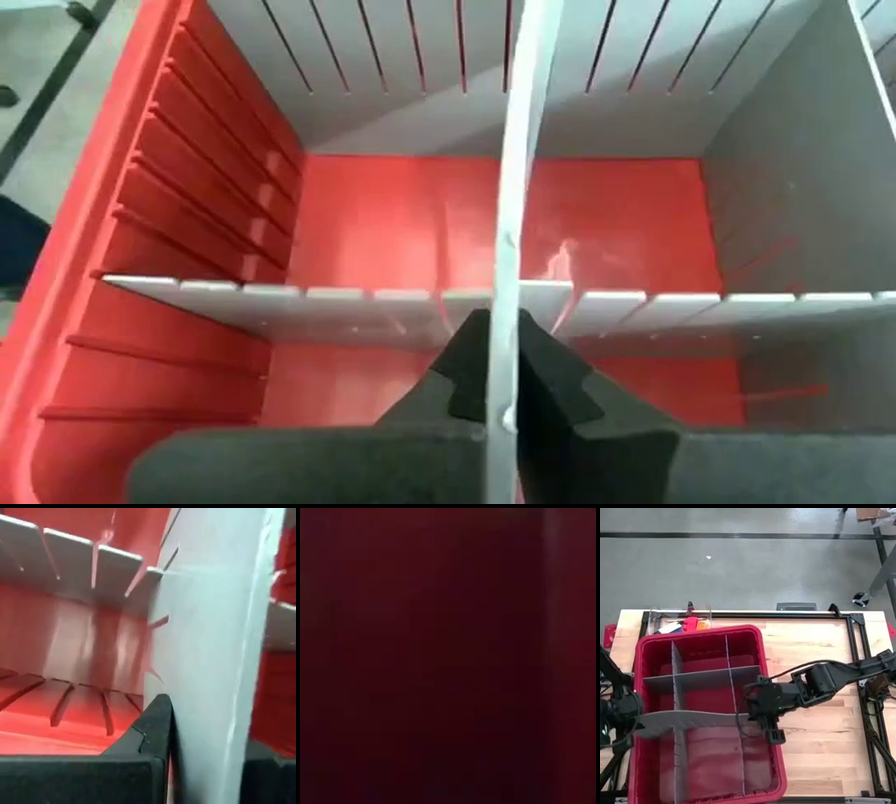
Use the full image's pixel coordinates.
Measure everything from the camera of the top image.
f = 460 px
pixel <480, 337>/pixel <509, 392> farther from lens:
Pixel <480, 337>.
pixel <401, 478> vs pixel <562, 405> nearer:
Pixel <401, 478>.
3D distance between pixel <401, 478> and pixel <480, 337>:
5.4 centimetres.
sensor-to-pixel <198, 453> distance:
3.5 centimetres.
3D distance between pixel <198, 453> and pixel <509, 392>:
3.9 centimetres.
pixel <537, 382> observed depth:
7.2 centimetres.
camera range to pixel <587, 394>:
6.5 centimetres.
